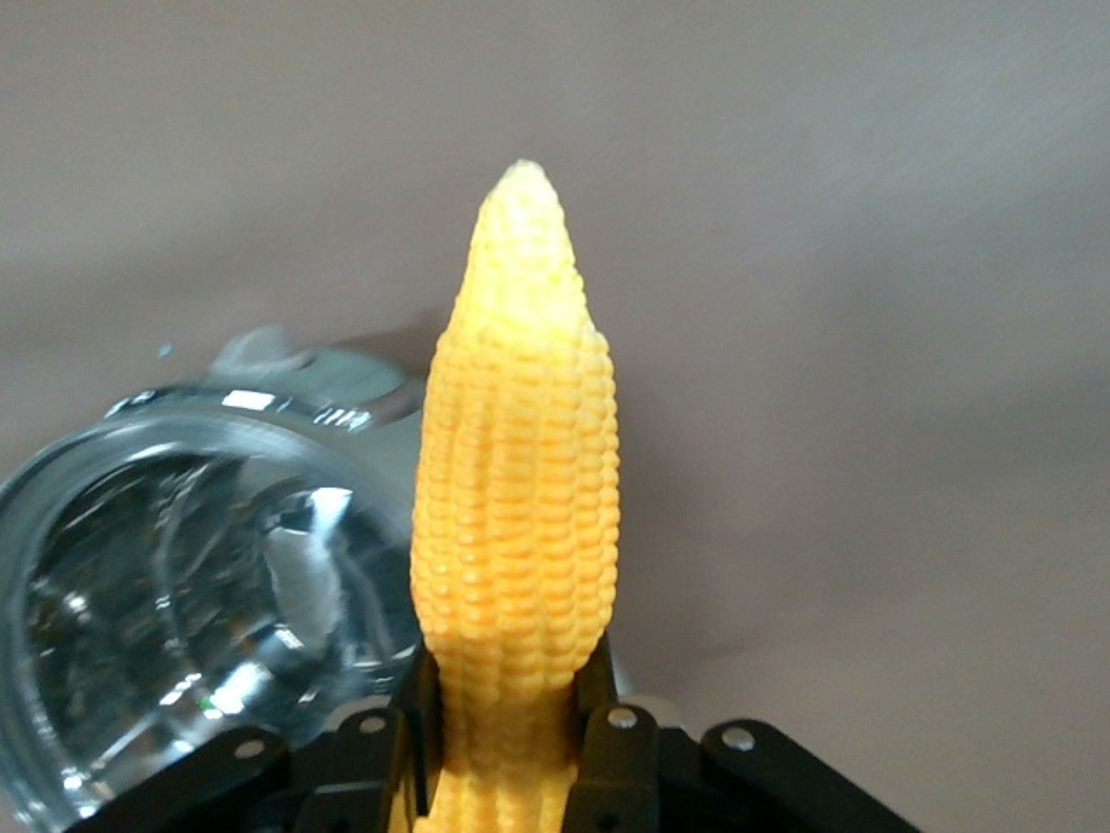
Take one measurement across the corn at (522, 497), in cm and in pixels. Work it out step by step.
Actual span ~ 4.2 cm
Edges: (415, 497), (618, 497)
Span in pixels = 618 - 415 = 203 px
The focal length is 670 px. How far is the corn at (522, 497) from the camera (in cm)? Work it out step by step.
Depth = focal length * actual span / span in pixels = 670 * 4.2 / 203 = 13.9 cm
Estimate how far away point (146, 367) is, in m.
0.387
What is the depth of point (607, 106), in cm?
31.6
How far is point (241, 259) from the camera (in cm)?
36.3
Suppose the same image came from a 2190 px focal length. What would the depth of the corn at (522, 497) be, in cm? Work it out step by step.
Depth = focal length * actual span / span in pixels = 2190 * 4.2 / 203 = 45.3 cm
